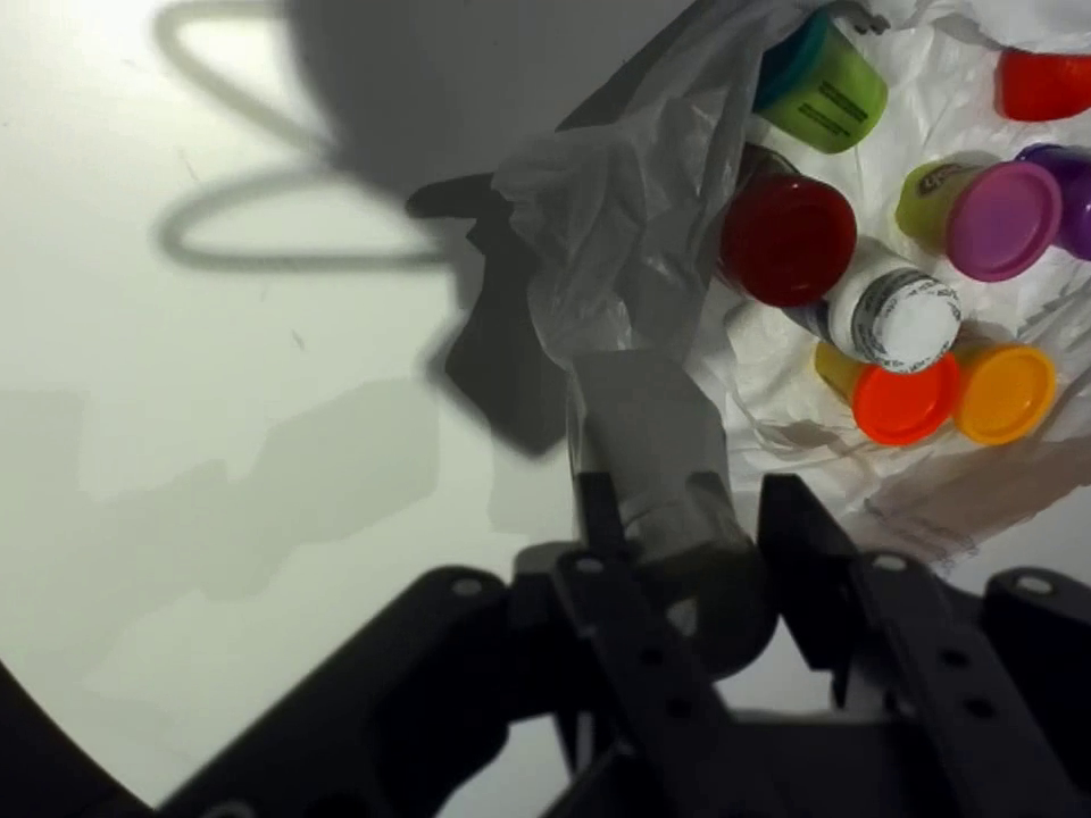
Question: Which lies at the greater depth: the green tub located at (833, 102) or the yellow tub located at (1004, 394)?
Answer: The yellow tub

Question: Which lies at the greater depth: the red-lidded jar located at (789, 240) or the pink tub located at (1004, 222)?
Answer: The pink tub

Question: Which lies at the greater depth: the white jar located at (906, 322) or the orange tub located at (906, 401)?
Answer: The orange tub

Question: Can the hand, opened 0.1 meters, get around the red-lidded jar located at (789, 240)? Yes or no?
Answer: Yes

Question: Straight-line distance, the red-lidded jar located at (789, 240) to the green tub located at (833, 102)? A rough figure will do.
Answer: 9 centimeters

